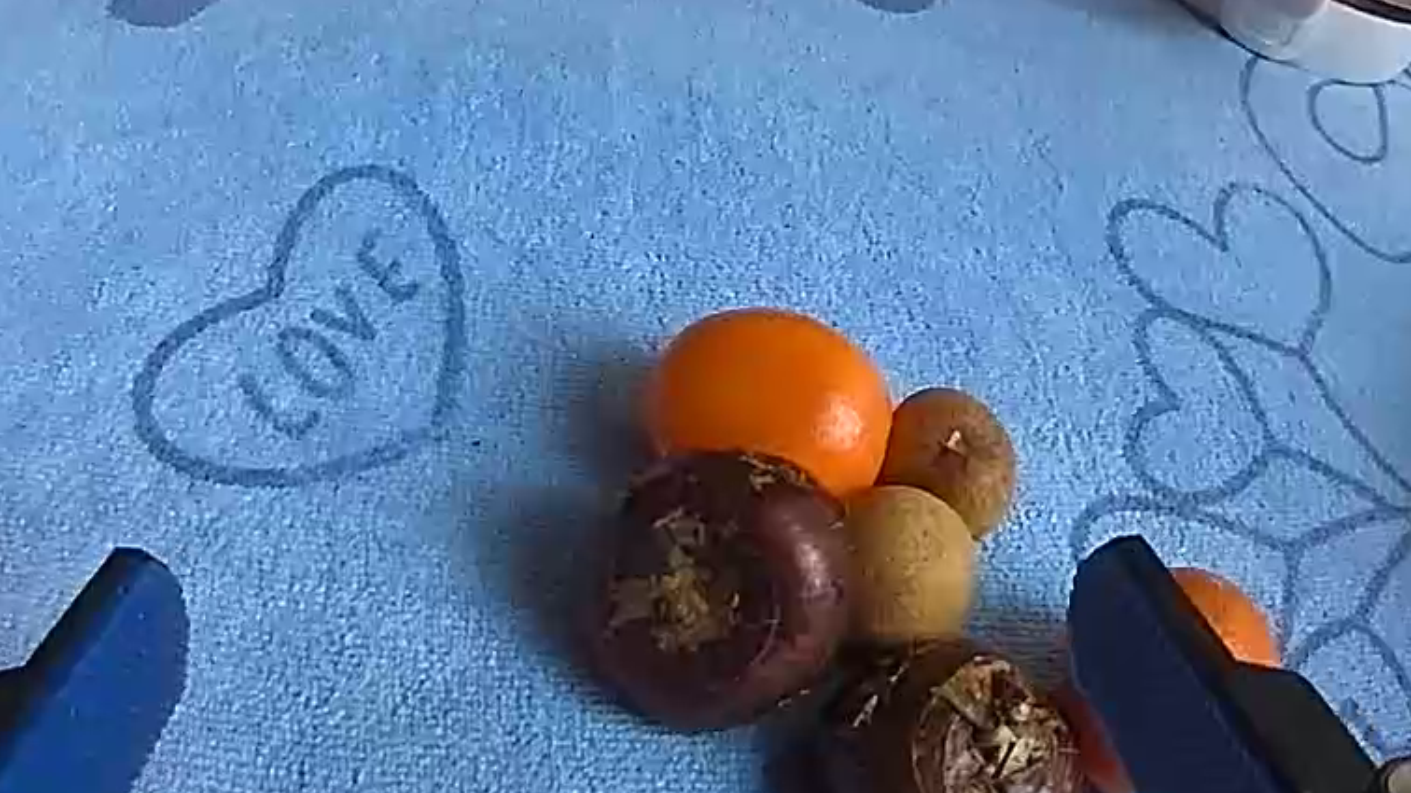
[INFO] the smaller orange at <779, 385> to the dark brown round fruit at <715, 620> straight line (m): 0.04
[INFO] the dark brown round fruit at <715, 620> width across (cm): 3
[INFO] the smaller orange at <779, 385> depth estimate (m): 0.18
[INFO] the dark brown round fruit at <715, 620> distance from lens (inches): 6
